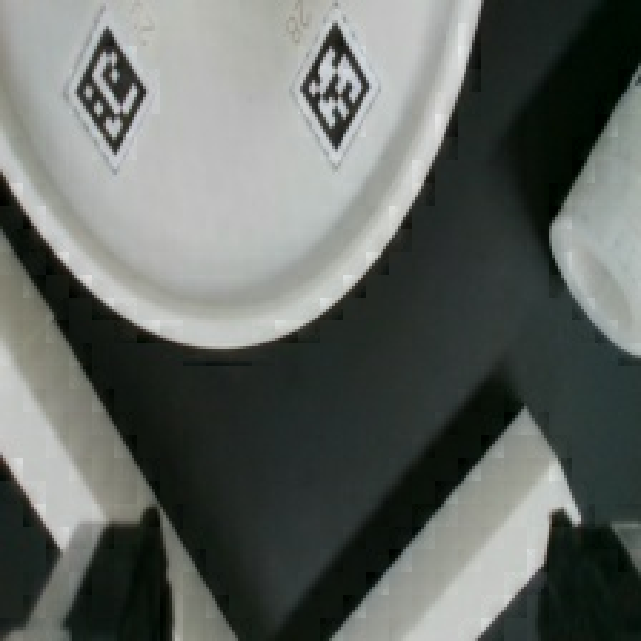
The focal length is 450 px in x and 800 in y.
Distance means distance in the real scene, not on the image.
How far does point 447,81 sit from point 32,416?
0.176 meters

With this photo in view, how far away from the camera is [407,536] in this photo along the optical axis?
218 millimetres

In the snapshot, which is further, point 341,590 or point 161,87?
point 341,590

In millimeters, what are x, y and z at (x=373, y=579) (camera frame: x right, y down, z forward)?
(24, 73, 221)

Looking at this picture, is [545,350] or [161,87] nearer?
[161,87]

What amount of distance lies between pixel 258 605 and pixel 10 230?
5.66 inches

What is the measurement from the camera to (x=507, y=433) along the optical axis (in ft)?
0.663

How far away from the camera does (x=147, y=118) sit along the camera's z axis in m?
0.180

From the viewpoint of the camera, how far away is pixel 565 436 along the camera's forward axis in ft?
0.699

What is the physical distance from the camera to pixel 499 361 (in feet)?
0.672

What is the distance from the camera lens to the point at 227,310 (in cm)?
19.1

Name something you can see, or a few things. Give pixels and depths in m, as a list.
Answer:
- disc (230, 144): 0.183 m
- leg (608, 244): 0.158 m

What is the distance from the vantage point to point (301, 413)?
0.674 ft

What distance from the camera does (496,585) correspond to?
19.2cm

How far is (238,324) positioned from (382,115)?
0.248ft

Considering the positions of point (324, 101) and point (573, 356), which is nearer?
point (324, 101)

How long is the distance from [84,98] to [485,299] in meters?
0.171

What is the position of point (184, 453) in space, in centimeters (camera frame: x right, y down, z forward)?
(-6.4, 3.5, 20.6)
